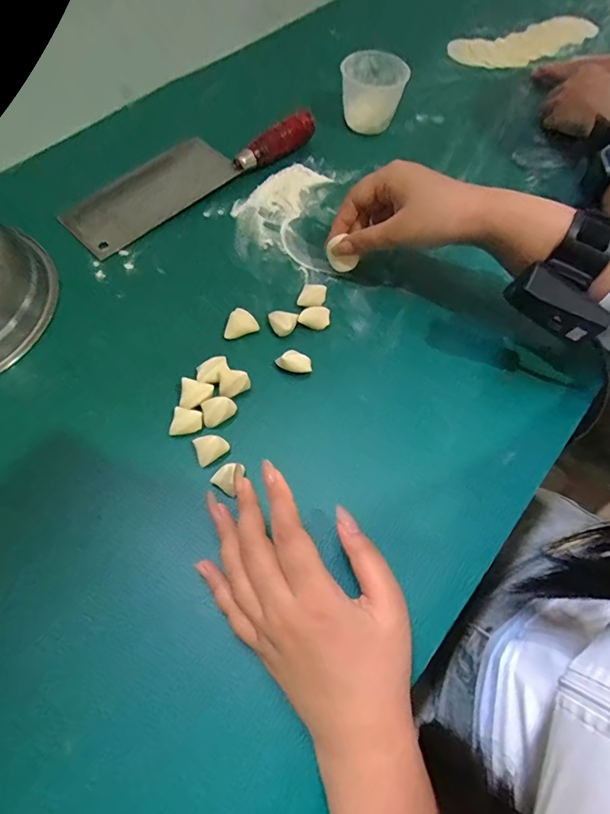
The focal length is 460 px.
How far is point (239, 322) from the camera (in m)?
0.390
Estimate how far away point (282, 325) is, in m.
0.394
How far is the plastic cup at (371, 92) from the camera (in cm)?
52.0
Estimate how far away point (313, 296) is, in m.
0.409
